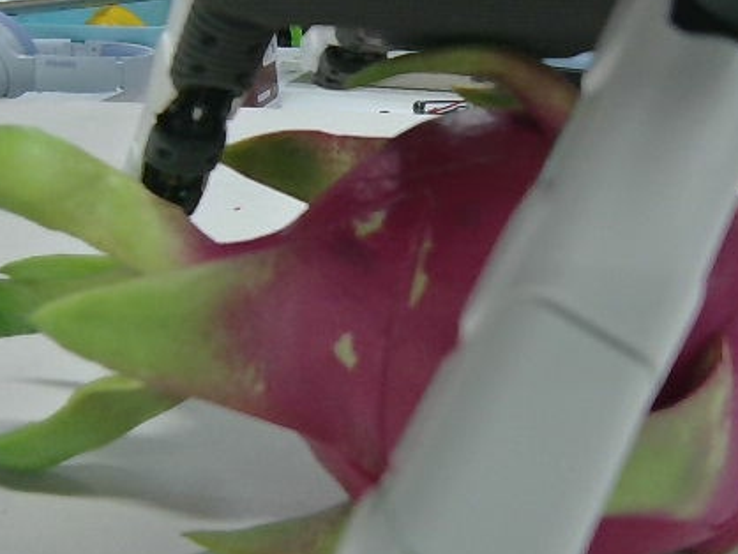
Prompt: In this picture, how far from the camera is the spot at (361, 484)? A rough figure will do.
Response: about 11 cm

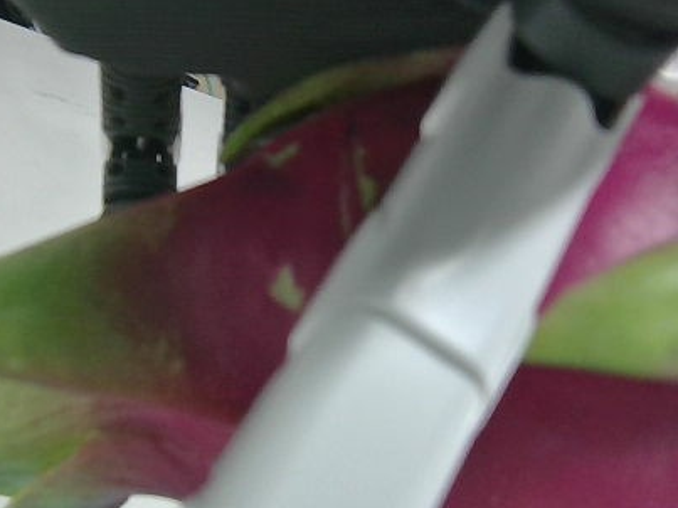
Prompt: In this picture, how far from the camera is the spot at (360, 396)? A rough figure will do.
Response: about 7 cm

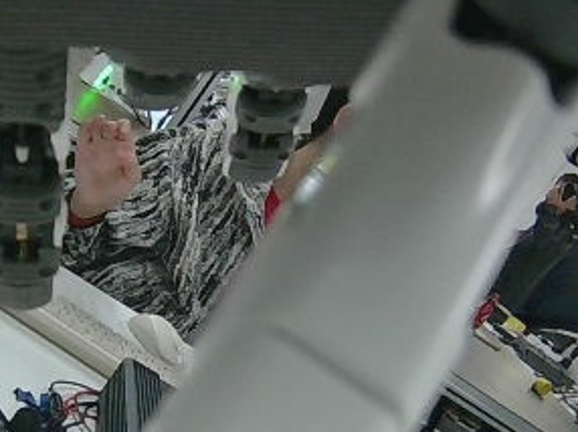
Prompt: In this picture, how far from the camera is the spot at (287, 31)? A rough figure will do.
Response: about 10 cm

